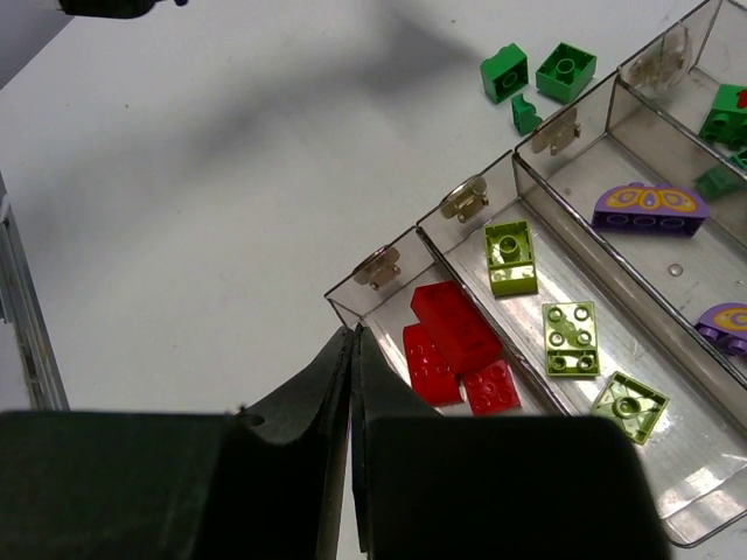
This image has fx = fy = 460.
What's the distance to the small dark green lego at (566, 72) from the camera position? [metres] 0.346 metres
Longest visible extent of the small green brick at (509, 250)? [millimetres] 51 millimetres
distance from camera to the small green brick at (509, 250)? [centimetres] 33.6 centimetres
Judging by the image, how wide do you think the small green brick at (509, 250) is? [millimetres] 32 millimetres
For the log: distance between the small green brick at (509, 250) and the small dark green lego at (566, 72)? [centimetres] 14.5 centimetres
